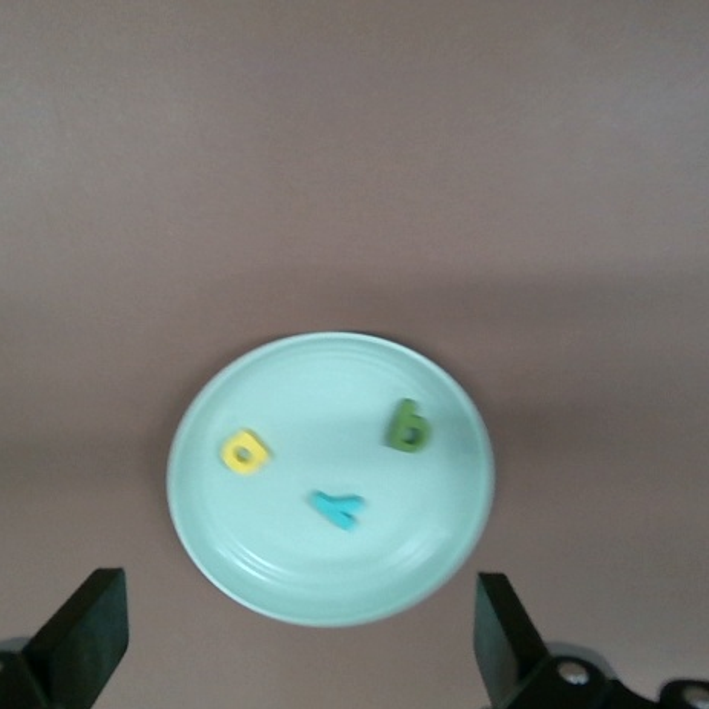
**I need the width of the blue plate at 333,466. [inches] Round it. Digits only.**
8

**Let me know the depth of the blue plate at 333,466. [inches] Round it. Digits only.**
15

